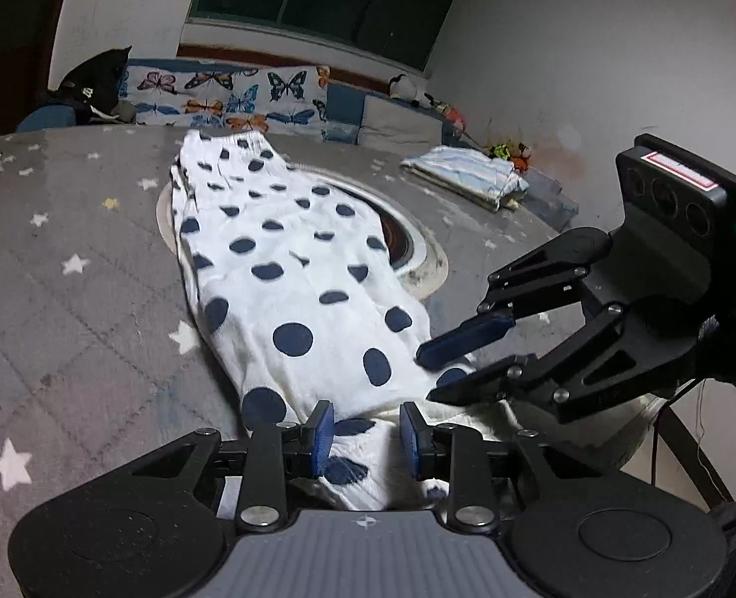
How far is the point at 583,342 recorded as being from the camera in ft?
0.486

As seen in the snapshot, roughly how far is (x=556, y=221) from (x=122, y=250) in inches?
82.32

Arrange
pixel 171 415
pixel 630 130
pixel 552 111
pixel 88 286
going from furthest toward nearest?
pixel 552 111 → pixel 630 130 → pixel 88 286 → pixel 171 415

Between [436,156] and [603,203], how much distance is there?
1.538 metres

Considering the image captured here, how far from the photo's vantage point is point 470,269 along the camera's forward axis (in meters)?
0.396

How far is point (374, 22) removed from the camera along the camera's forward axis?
242.8 cm

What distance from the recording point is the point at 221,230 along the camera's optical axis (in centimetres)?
27.8

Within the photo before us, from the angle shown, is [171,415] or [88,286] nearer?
[171,415]

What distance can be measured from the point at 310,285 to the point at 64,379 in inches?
6.22

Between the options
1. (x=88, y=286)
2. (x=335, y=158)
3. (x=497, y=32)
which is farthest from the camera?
(x=497, y=32)

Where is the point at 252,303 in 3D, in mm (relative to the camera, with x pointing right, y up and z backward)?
(-61, -2, -190)

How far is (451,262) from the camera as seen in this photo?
1.290ft

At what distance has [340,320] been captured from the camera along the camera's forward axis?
202mm

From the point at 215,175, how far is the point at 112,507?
1.299 ft

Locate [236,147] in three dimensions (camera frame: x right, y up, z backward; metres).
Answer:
(-0.172, 0.202, -0.439)

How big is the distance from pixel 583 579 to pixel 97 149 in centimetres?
58.5

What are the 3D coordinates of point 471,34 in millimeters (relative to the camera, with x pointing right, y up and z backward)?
(837, 2174, -2368)

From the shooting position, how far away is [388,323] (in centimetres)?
23.3

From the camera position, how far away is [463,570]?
0.042 meters

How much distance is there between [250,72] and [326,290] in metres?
1.918

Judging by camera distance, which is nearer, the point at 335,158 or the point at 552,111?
the point at 335,158

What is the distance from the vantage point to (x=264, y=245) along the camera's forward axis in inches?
10.89

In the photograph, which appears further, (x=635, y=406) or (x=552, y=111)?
(x=552, y=111)
